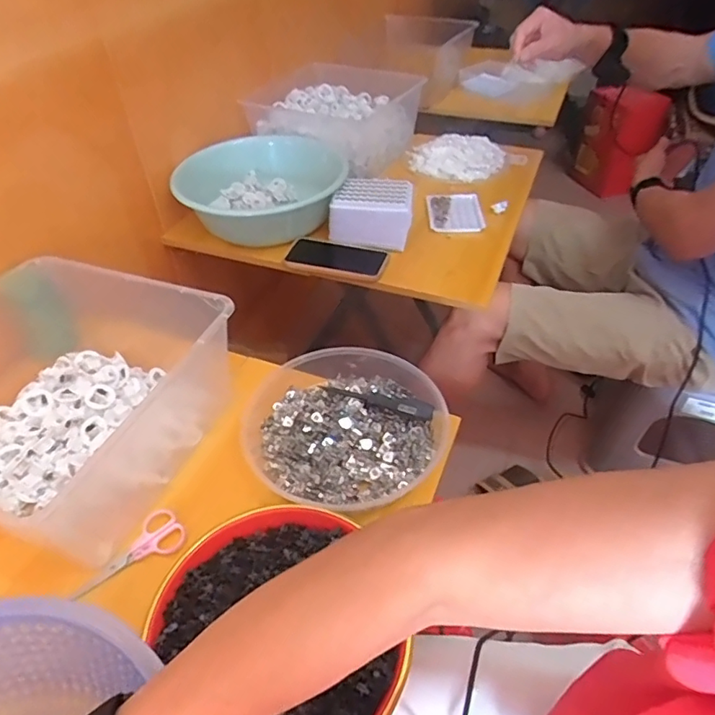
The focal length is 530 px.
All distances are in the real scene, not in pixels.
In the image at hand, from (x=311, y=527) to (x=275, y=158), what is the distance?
729mm

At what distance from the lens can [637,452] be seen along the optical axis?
3.490 ft

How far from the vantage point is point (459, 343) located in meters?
0.907

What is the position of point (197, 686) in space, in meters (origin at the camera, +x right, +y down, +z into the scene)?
(-0.077, 0.157, 0.252)

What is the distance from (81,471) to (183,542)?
0.444 ft

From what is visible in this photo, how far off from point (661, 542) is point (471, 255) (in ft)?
2.460

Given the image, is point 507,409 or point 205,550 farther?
point 507,409

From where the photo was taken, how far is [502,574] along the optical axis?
0.221 m

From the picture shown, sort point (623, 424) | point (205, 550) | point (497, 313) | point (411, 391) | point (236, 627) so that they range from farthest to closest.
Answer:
point (623, 424) → point (497, 313) → point (411, 391) → point (205, 550) → point (236, 627)

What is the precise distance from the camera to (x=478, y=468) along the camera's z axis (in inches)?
44.64

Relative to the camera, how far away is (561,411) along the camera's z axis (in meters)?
1.332

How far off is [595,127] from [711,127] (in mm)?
377

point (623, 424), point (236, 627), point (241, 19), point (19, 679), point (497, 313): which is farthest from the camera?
point (623, 424)

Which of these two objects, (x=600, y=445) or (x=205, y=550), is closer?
(x=205, y=550)

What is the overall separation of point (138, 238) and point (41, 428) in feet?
1.361

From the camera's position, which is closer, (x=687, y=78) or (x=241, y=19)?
(x=687, y=78)

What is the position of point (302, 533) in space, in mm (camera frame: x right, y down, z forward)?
(-53, 169, 508)

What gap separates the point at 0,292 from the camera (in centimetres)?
64.8

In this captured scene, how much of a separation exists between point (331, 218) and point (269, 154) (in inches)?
8.99

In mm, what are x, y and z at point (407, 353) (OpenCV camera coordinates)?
(141, -11, 1492)

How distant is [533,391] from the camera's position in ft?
4.327

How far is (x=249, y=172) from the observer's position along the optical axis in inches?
40.13

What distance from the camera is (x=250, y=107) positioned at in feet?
3.342
